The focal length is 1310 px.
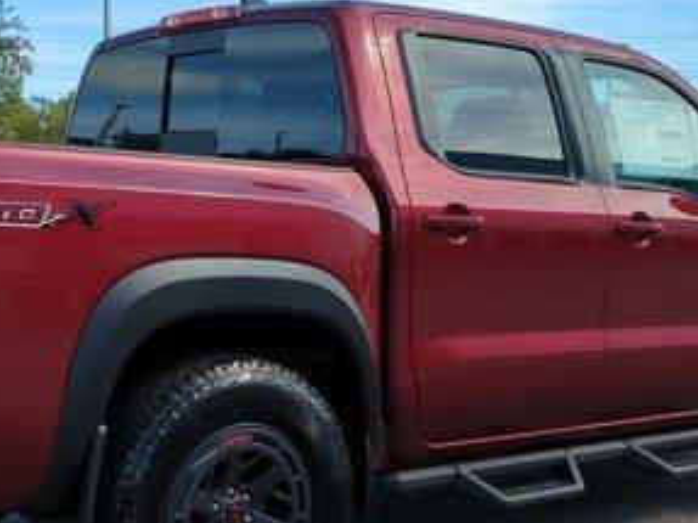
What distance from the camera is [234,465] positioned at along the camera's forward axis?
376cm

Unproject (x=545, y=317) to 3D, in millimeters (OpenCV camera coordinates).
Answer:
(675, 195, 4593)

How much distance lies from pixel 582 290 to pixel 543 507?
1413 millimetres

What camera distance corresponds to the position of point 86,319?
338 centimetres

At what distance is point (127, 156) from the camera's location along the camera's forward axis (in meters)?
3.54

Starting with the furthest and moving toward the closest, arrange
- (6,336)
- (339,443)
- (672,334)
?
(672,334), (339,443), (6,336)

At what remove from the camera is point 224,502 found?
3.76 metres

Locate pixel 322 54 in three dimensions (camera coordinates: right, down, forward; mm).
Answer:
(-91, -676, 4350)

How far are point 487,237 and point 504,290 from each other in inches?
8.0

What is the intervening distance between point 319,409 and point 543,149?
4.82 feet

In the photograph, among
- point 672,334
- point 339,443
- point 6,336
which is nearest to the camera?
point 6,336

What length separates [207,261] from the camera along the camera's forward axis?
3639 millimetres

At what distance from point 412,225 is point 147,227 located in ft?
3.25

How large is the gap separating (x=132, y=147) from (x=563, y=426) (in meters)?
1.91

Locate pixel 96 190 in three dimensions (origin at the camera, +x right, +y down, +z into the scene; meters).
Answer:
(-0.66, -0.18, 3.40)

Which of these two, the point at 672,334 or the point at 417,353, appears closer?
the point at 417,353

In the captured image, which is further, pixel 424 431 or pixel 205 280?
pixel 424 431

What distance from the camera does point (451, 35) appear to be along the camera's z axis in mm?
4625

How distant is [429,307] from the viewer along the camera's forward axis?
4.23 m

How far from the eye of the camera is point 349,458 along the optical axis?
409 cm

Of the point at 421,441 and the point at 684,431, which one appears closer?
the point at 421,441

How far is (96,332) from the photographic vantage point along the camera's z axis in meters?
3.39

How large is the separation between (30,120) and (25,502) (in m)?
12.6
